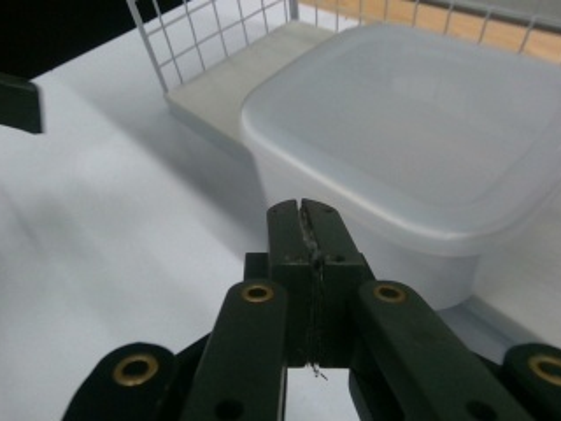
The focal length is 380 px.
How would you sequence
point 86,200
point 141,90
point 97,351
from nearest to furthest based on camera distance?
1. point 97,351
2. point 86,200
3. point 141,90

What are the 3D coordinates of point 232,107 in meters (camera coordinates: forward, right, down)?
(0.285, -0.036, -0.077)

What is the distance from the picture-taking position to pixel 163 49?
0.397 meters

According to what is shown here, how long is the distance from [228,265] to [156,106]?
184 mm

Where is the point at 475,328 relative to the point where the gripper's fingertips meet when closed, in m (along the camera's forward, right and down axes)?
(0.065, 0.085, 0.048)

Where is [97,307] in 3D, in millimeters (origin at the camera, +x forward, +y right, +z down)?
(209, -103, 55)

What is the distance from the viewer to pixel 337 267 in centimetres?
7.7

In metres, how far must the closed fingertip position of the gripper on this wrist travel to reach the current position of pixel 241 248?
0.115

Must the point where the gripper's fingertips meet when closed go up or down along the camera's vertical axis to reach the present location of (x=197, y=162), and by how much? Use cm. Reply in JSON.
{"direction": "up", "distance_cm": 4.1}

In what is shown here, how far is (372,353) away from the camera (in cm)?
6.8

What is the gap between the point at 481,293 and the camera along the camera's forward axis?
171 millimetres

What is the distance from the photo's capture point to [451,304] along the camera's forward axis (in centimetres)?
17.5

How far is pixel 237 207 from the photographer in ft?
0.798

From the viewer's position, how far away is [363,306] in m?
0.068

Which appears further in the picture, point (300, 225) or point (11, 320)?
point (11, 320)

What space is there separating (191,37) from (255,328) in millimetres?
412

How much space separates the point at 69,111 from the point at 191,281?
23.3 centimetres

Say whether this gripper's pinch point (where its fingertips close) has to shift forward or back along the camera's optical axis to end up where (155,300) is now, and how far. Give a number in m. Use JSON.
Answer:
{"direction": "forward", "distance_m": 0.095}

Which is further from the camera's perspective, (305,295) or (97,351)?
(97,351)

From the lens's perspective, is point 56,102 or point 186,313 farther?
point 56,102

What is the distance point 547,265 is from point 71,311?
243mm

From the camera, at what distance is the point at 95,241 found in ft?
0.787

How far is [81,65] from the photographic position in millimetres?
398

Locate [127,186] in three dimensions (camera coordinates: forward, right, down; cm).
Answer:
(26.8, -11.0, -1.7)

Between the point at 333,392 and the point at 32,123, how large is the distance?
0.195 m

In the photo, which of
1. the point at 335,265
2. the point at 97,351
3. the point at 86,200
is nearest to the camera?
the point at 335,265

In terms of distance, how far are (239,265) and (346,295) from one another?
0.144 m
